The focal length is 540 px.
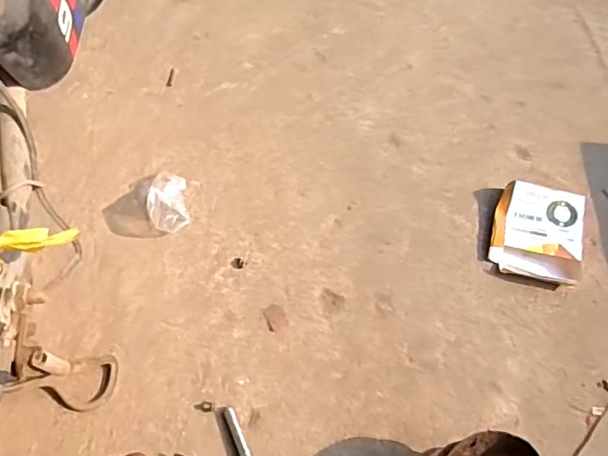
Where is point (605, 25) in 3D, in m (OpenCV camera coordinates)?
(0.546, -0.366, 0.987)

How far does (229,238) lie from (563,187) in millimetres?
511

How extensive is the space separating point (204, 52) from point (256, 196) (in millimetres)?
275

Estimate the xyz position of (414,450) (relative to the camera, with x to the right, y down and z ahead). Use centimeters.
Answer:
(13.5, 27.2, 66.1)

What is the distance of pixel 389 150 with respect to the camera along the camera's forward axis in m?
0.85

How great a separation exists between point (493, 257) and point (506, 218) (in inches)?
2.42

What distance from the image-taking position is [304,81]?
0.89m

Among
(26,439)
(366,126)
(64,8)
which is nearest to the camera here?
(64,8)

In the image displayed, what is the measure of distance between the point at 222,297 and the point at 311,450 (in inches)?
8.75

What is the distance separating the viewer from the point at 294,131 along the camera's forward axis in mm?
846

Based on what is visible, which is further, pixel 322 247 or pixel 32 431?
pixel 322 247

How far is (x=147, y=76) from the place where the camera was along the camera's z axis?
33.70 inches

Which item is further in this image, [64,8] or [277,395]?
[277,395]

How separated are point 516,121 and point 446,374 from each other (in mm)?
446

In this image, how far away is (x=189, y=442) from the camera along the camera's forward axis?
636 millimetres

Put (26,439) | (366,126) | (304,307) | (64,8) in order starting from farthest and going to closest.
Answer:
(366,126) > (304,307) > (26,439) > (64,8)

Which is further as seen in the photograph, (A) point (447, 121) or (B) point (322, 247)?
(A) point (447, 121)

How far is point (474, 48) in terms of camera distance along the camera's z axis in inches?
37.49

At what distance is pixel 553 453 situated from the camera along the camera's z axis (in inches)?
26.64

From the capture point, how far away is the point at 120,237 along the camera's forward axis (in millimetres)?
734

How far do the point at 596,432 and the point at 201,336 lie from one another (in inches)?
20.57

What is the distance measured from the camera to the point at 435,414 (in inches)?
27.07

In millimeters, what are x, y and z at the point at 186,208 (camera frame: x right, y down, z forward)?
(-165, -28, 759)
